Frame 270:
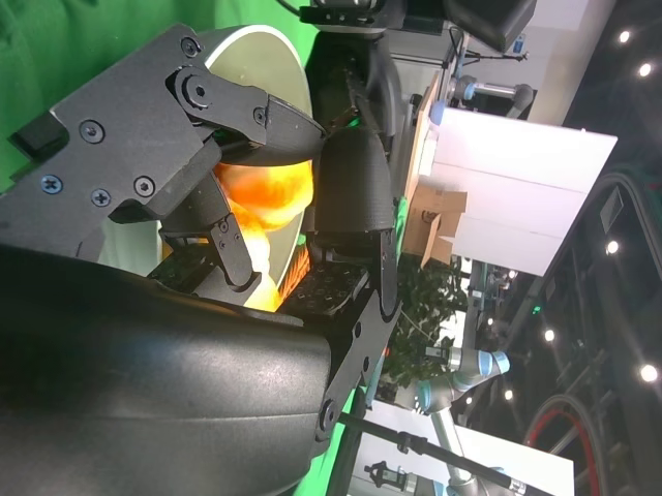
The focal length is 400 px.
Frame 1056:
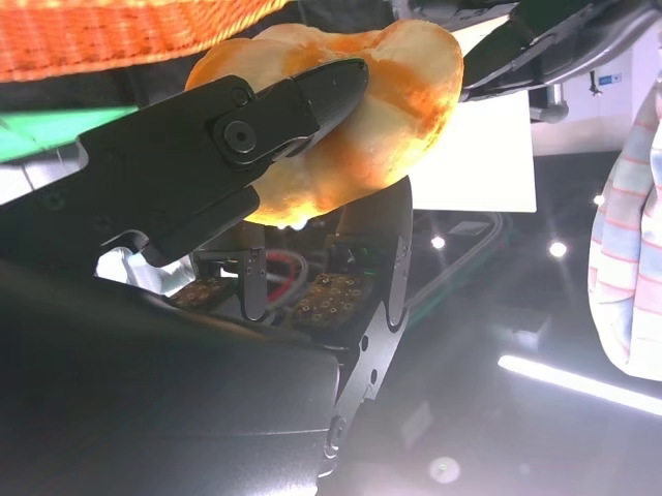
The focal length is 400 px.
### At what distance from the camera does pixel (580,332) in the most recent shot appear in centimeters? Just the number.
323

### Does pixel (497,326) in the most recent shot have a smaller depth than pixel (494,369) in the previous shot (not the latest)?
no

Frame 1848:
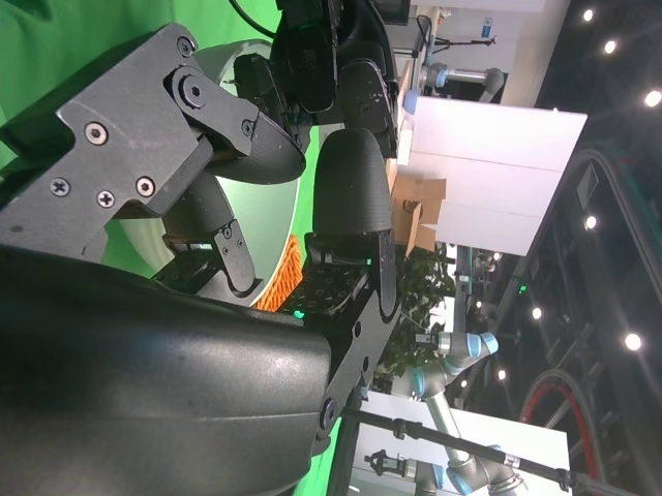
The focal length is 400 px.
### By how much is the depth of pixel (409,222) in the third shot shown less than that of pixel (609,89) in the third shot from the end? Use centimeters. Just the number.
249

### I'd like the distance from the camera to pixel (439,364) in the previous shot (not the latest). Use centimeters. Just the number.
324

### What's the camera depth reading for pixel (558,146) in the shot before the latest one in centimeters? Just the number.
506

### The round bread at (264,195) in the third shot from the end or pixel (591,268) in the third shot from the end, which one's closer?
round bread at (264,195) in the third shot from the end

